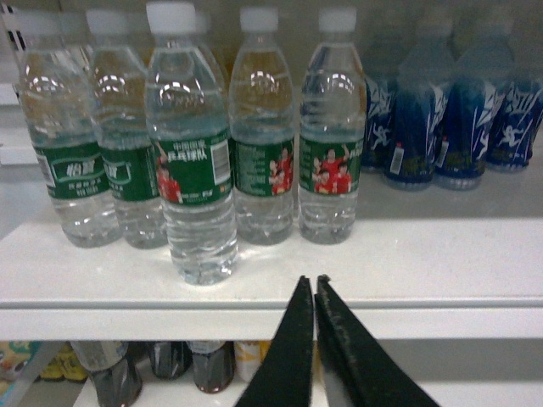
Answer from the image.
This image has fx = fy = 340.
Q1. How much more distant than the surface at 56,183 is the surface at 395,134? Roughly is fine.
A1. Approximately 6 inches.

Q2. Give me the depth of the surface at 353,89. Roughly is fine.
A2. Approximately 12 inches.

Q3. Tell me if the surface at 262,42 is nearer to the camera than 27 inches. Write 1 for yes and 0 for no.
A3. 1

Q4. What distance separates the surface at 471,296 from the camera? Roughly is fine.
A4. Approximately 12 inches.

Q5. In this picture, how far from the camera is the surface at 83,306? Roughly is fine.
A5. Approximately 12 inches.

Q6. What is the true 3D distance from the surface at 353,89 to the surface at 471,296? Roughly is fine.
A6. Approximately 8 inches.

